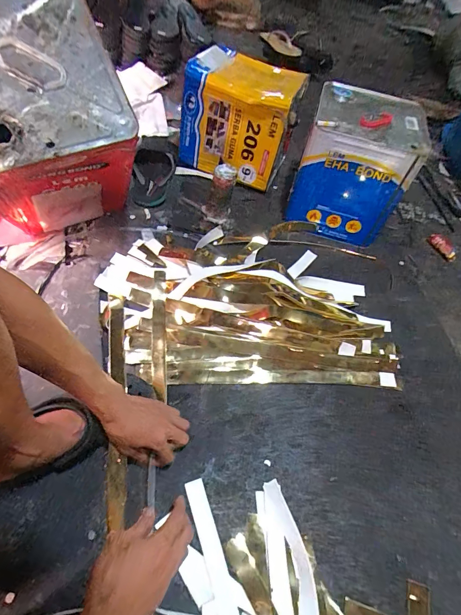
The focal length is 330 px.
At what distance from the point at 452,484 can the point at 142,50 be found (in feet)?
4.802

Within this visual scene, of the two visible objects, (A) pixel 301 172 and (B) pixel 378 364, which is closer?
(B) pixel 378 364

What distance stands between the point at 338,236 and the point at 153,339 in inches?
20.25

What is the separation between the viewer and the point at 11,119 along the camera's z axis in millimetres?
441

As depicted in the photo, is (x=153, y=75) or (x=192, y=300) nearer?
(x=192, y=300)

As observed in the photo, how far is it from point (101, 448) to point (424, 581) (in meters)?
0.516

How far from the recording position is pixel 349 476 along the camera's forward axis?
55.7 cm

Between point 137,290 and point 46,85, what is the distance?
0.356 metres

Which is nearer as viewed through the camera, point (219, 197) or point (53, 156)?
point (53, 156)

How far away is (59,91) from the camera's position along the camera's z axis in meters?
0.458

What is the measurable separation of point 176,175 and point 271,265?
382 mm

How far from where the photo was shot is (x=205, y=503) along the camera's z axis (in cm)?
51.5

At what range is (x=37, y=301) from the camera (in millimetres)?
391

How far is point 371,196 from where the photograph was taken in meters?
0.753

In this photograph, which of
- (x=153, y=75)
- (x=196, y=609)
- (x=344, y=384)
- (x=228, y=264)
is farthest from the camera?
(x=153, y=75)

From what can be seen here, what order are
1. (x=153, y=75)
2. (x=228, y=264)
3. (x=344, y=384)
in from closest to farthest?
(x=344, y=384) → (x=228, y=264) → (x=153, y=75)

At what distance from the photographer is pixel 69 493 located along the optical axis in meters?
0.495

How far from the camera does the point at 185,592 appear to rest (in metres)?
0.449

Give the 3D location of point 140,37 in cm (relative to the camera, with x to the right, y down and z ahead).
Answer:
(-30.1, -90.4, 111.5)

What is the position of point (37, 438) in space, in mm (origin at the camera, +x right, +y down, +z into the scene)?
(-246, 167, 424)

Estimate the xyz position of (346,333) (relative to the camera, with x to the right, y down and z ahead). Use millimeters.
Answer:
(236, 53, 674)

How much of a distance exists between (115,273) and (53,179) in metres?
0.210

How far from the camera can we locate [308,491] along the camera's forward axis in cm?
53.6
